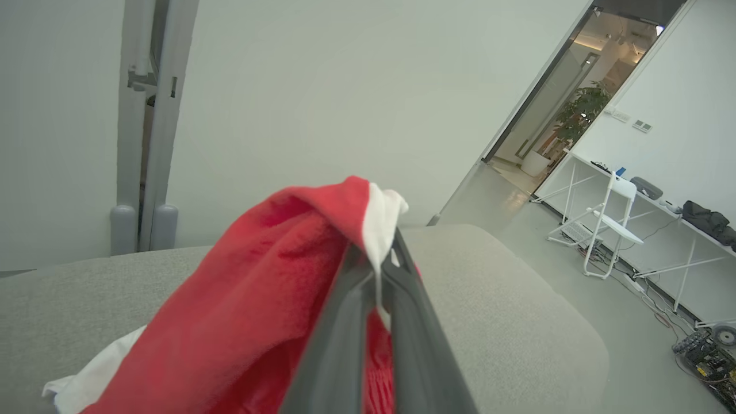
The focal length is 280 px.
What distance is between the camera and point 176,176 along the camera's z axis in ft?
1.782

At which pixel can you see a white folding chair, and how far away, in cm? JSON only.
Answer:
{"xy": [609, 224], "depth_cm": 214.2}

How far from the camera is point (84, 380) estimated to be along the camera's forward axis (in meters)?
0.191

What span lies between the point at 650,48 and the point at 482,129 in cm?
321.2

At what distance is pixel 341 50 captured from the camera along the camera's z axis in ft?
1.791

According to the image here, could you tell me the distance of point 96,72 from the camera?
1.264ft

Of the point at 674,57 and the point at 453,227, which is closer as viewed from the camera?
the point at 453,227

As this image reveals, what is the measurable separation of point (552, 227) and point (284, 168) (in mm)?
3147

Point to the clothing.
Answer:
(276, 299)

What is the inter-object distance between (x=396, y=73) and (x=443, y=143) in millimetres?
326

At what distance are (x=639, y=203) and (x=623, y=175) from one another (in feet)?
1.038

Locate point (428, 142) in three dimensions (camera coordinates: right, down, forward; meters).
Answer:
(0.183, -0.198, 0.858)

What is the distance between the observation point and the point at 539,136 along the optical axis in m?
3.937

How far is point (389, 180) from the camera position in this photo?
34.83 inches

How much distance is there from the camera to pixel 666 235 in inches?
101.58

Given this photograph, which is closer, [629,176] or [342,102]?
[342,102]

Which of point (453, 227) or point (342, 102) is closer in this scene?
point (342, 102)

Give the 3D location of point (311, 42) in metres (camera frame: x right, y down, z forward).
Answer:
(-0.103, -0.300, 0.508)

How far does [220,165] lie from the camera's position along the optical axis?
0.574m

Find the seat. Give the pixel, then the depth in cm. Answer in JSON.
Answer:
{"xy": [506, 311], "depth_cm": 57.4}
